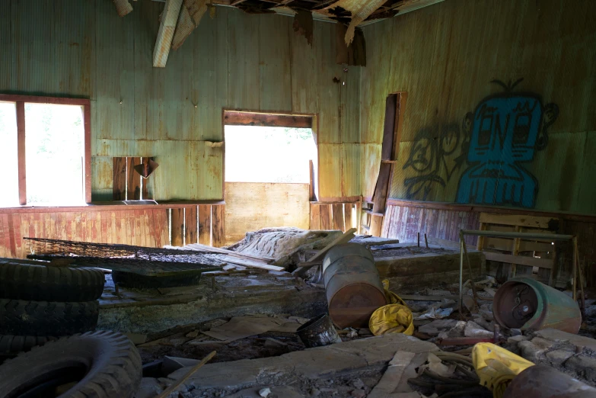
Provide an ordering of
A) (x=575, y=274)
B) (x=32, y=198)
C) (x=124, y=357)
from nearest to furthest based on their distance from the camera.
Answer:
(x=124, y=357)
(x=575, y=274)
(x=32, y=198)

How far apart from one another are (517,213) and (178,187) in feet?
22.3

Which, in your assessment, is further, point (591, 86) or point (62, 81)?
point (62, 81)

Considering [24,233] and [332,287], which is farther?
[24,233]

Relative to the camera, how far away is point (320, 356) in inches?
189

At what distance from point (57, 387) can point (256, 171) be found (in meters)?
16.7

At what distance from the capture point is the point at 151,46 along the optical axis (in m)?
10.9

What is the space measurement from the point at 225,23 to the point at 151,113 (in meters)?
2.67

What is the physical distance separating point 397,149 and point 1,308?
355 inches

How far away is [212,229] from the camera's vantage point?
1159 centimetres

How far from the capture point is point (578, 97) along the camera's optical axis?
824 centimetres

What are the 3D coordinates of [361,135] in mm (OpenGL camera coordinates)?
(1606, 1615, -13219)

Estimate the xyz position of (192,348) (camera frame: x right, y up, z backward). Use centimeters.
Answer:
(-115, -164, -570)

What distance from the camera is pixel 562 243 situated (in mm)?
8289

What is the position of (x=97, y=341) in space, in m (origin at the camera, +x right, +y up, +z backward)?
(-1.68, -1.18, -4.34)

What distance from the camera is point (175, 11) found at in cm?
993

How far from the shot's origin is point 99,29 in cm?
1046

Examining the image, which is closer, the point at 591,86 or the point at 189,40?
the point at 591,86

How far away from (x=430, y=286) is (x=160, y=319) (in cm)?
462

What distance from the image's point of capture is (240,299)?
22.2 ft

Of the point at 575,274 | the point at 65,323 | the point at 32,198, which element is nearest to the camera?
the point at 65,323

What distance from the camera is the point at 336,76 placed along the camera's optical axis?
42.2ft

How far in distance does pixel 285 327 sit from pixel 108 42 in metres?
7.32
